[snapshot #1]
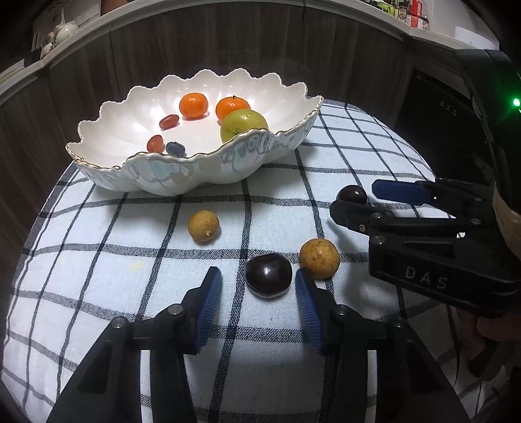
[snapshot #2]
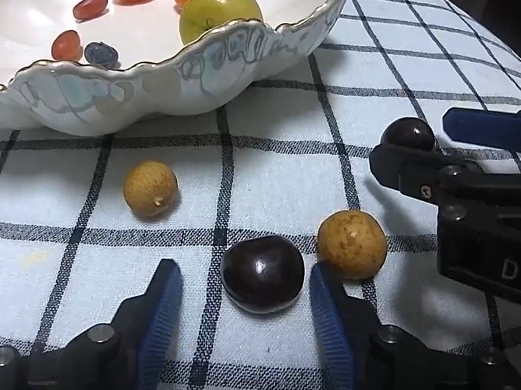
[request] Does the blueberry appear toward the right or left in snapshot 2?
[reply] left
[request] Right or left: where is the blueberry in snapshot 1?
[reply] left
